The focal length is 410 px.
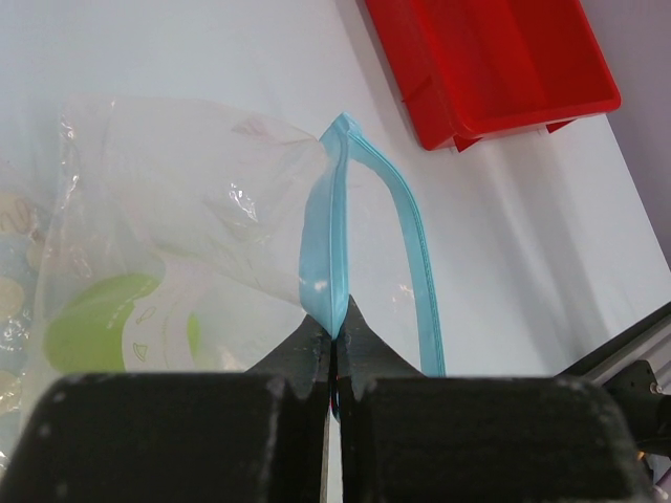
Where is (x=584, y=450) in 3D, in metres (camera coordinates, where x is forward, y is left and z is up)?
(0.033, -0.019, -0.016)

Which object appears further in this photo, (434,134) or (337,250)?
(434,134)

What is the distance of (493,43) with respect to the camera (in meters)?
0.553

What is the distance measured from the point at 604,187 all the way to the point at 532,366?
306 mm

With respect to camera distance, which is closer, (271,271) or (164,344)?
(164,344)

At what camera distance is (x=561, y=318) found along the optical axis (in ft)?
1.594

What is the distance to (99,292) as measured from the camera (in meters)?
0.287

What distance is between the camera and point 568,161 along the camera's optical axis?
56.4 centimetres

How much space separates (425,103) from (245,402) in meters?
0.432

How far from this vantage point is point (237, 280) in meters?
0.334

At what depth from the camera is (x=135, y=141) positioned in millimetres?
323

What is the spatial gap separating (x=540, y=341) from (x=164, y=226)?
0.404 metres

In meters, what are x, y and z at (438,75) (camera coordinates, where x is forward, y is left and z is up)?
(0.384, -0.090, 0.160)

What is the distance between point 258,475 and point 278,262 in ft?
1.047

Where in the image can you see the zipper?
(326, 241)

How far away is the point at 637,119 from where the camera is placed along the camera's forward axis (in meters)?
0.642

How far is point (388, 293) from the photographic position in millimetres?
390

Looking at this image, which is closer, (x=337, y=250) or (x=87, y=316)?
(x=337, y=250)
